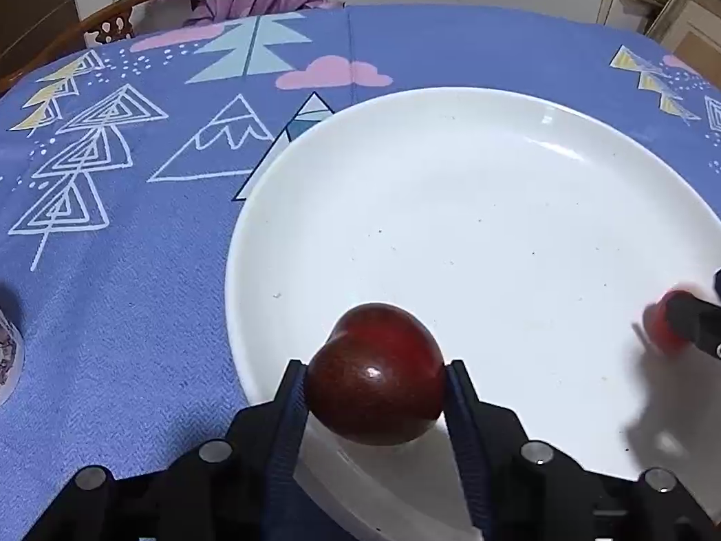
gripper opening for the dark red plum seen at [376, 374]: 1.4in
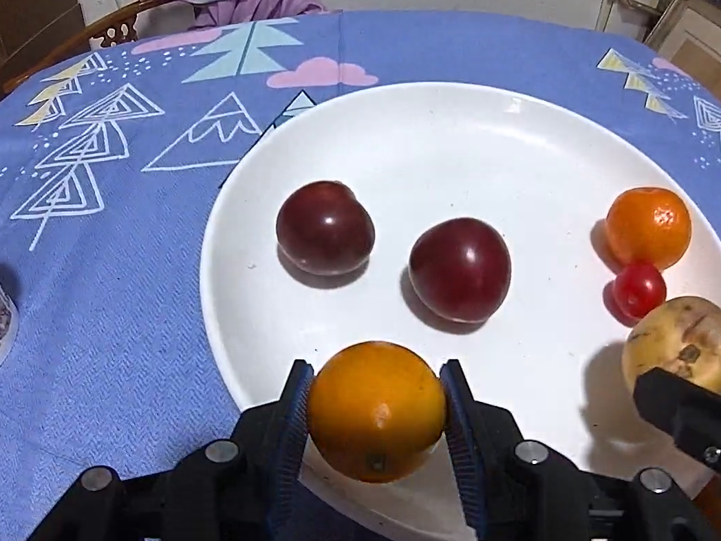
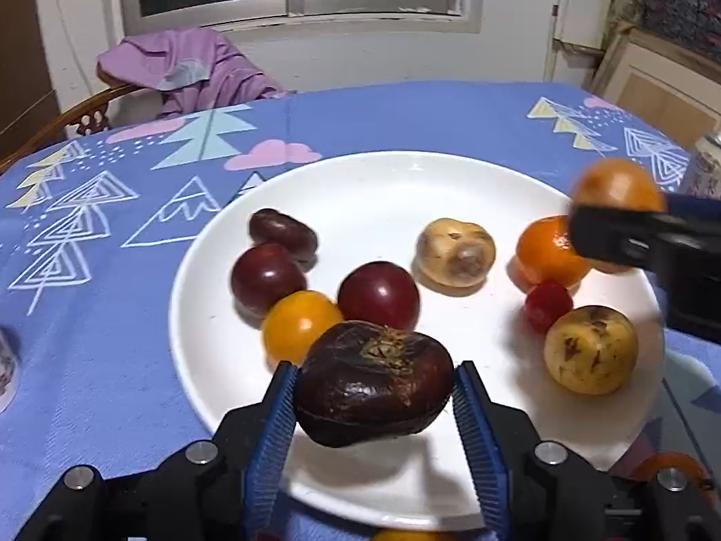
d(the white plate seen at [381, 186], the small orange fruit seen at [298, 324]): 6.0in
